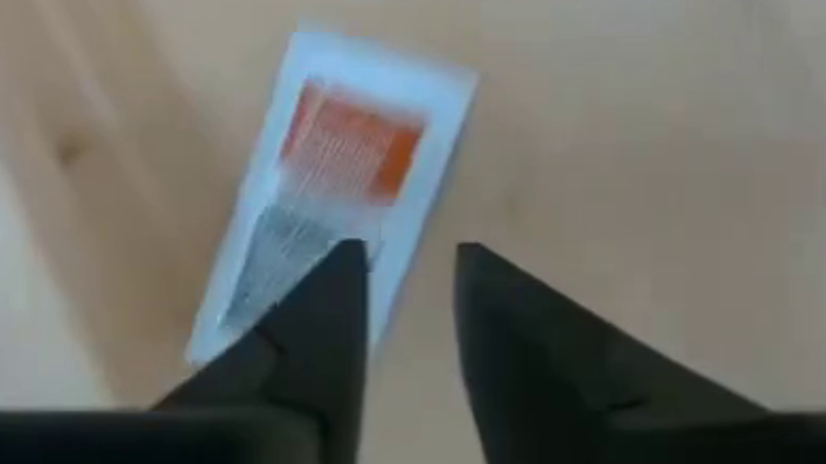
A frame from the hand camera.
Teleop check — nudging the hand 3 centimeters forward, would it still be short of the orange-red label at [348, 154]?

nope

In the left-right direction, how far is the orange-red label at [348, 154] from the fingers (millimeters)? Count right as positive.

-10

